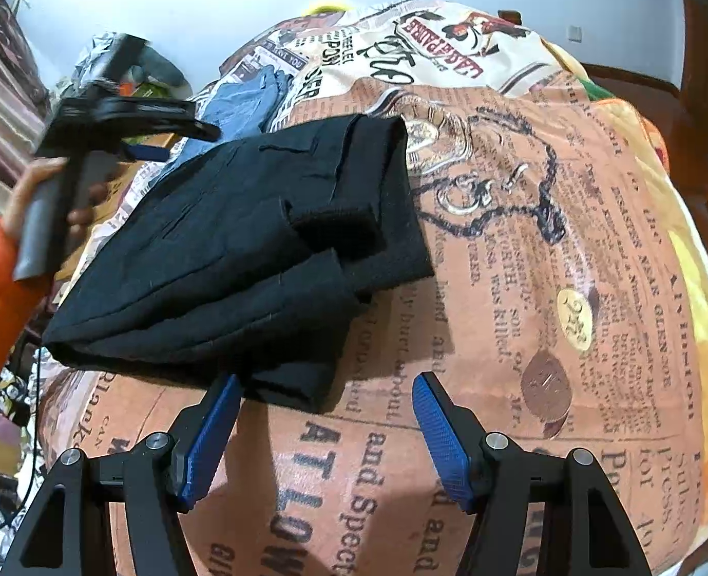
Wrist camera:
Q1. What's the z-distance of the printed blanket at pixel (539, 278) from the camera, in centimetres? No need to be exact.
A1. Estimated at 16 centimetres.

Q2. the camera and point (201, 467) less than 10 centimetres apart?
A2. yes

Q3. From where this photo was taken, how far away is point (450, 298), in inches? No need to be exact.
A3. It's 6 inches away.

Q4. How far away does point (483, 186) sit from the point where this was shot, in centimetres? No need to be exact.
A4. 21 centimetres or so.

